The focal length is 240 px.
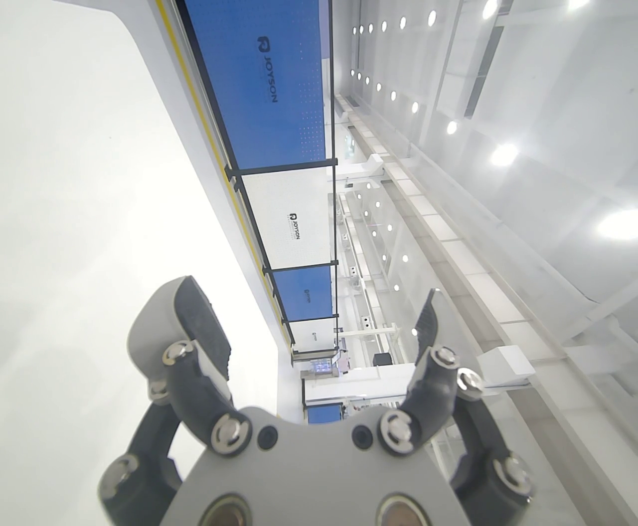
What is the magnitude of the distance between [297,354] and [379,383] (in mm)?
1778

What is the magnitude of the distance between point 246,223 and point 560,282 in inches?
156.65

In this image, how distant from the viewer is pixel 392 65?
563.8 cm

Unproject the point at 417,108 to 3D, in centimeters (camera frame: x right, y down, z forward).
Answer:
(224.9, -376.3, 495.0)

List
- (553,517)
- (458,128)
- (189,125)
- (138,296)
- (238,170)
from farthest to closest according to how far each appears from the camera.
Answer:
(458,128) > (553,517) > (238,170) > (189,125) > (138,296)

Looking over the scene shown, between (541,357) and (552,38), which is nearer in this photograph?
(552,38)

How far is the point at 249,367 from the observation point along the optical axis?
0.612 meters

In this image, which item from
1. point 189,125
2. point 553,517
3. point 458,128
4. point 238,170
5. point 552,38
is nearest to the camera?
point 189,125

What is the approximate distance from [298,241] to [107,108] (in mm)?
2235

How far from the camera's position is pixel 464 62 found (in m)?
3.641

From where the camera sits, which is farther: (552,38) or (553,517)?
(553,517)

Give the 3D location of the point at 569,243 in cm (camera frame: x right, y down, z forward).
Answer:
(307.6, -41.9, 265.9)

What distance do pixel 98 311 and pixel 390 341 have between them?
254.55 inches

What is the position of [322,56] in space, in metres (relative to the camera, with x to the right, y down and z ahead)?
(0.042, -1.616, 1.619)

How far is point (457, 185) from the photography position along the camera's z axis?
417.8cm

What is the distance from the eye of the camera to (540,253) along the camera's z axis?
300.2 cm

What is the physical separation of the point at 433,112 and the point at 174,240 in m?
5.877

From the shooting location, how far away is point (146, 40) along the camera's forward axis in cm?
113.3

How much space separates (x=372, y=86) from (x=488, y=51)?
14.416ft

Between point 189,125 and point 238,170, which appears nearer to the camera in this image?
point 189,125

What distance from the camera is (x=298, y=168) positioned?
1.987m

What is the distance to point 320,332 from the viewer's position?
12.560ft

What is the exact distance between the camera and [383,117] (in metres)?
6.488
